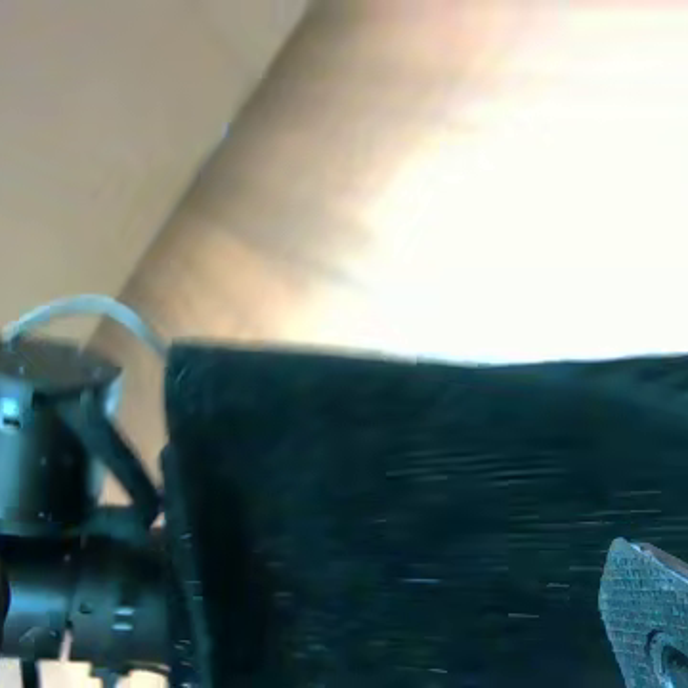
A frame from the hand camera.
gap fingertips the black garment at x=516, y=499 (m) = 0.186
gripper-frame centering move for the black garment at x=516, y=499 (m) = 0.082 right and 0.096 down
